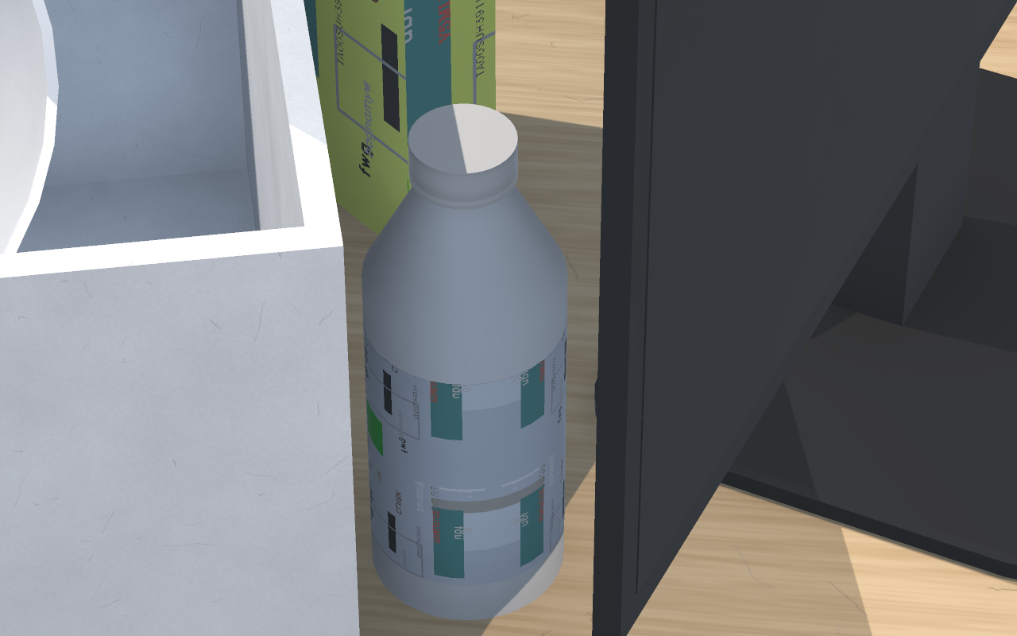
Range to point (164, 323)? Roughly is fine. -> 88 cm
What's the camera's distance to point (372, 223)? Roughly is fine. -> 121 cm
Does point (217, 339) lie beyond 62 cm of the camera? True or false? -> true
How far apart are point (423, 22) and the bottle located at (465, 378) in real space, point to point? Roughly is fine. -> 17 cm
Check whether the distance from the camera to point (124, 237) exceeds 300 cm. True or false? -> false
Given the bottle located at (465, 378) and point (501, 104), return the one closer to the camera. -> the bottle located at (465, 378)
